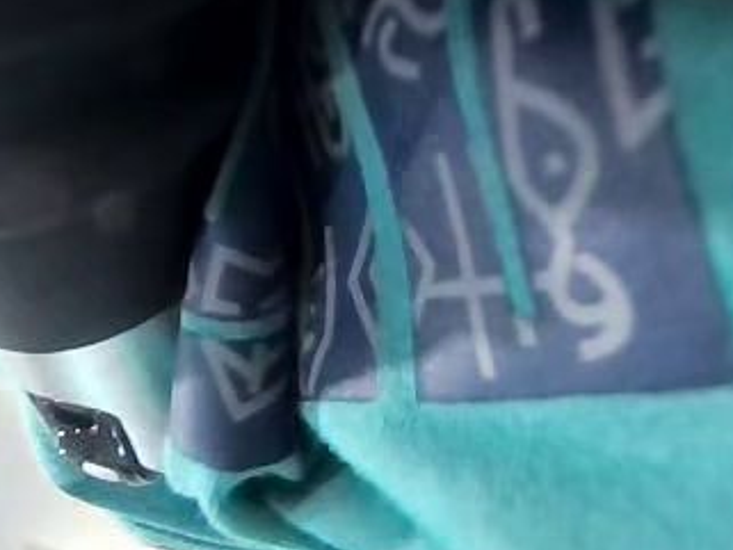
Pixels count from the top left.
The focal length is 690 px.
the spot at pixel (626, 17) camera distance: 5.6 centimetres
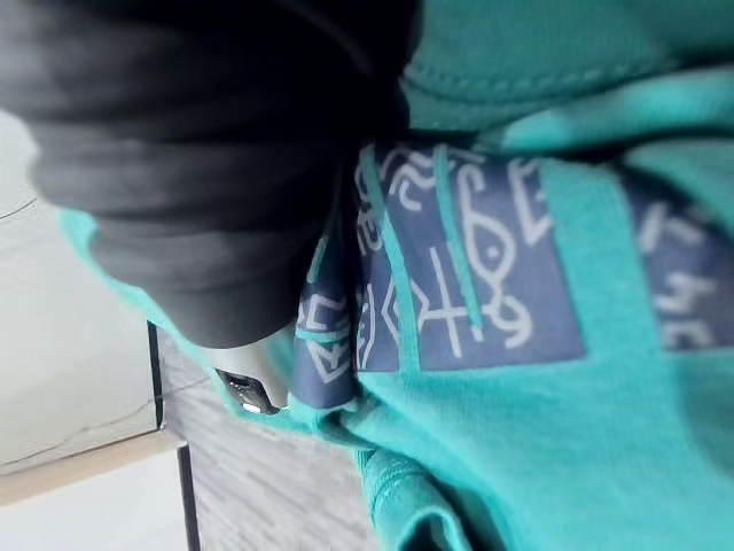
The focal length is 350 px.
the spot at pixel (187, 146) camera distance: 6.1 centimetres
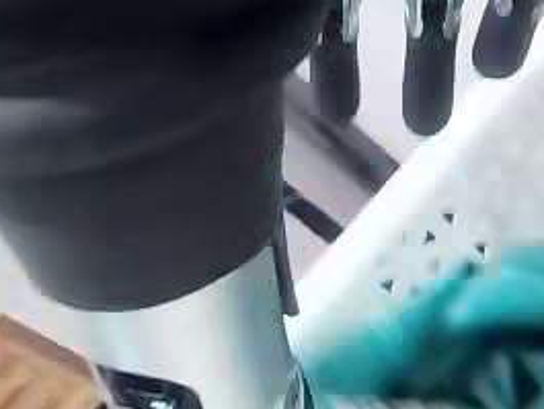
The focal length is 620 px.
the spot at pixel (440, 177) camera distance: 17.1 centimetres
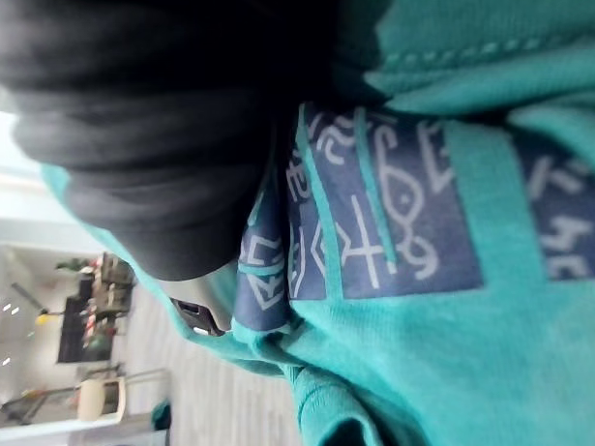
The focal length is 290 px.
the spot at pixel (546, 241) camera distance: 4.1 centimetres
